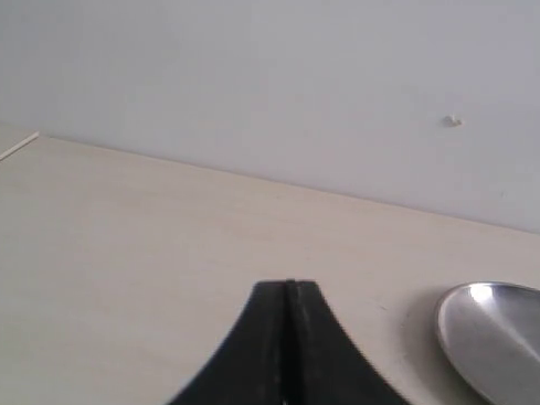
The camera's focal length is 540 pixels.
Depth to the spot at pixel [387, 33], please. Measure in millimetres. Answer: 606 mm.
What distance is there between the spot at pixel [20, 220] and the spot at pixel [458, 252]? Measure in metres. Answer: 0.469 m.
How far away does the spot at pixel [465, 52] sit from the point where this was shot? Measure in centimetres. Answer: 60.4 cm.
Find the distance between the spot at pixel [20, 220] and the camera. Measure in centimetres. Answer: 54.4 cm.
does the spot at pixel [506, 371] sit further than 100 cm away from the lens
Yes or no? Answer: No.
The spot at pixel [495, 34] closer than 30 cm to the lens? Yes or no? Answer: No.
